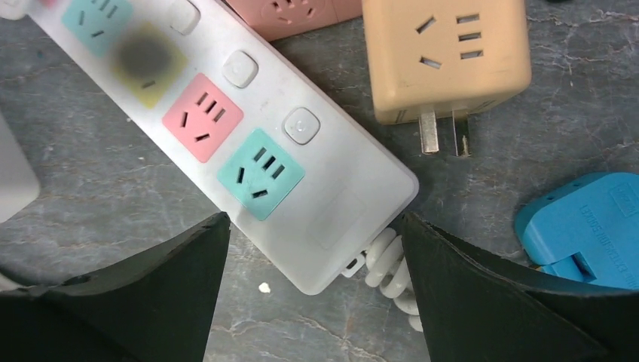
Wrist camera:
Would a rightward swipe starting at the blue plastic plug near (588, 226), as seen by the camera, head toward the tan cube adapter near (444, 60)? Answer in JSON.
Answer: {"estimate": "no"}
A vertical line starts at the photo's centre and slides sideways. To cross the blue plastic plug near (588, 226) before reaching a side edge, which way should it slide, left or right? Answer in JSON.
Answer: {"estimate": "right"}
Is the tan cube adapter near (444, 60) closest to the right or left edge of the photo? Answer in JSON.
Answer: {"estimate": "right"}
